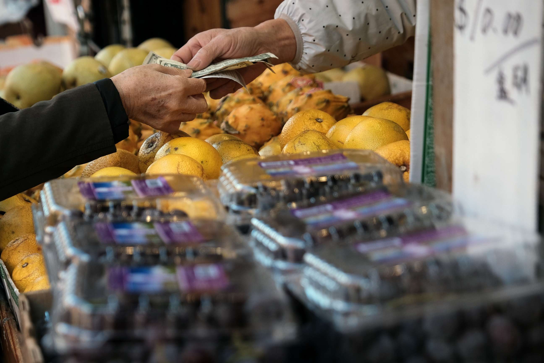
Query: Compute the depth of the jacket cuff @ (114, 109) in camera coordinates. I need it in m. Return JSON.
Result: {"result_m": 0.852}
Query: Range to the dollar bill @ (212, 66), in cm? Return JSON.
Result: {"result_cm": 93.5}
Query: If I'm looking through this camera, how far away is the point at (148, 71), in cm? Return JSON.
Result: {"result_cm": 88.9}
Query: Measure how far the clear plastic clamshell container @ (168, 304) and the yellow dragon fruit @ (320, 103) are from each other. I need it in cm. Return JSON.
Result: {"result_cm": 56.7}
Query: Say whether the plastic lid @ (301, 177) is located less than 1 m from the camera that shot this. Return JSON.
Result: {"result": true}
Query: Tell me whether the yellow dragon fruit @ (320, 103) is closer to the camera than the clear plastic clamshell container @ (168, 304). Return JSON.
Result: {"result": false}
